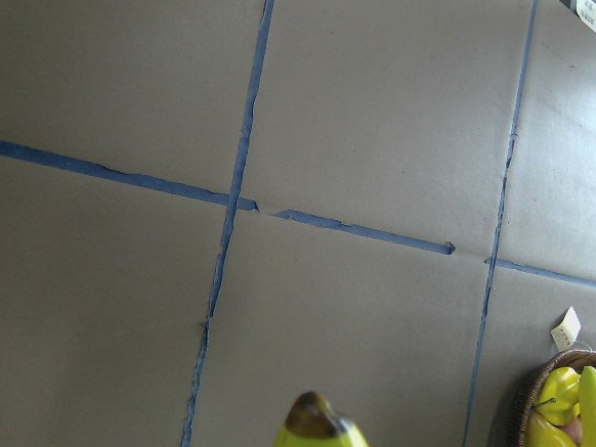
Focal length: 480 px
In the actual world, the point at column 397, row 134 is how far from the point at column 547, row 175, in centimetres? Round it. Straight line: 31 cm.
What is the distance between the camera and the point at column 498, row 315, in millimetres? The point at column 498, row 315 sits about 653 mm away.
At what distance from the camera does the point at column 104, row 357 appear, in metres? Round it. 0.37 m.
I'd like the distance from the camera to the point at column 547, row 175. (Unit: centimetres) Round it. It's 70 cm away.
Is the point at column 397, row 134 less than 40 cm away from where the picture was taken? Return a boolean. false
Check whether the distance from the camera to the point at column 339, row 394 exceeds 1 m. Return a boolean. false
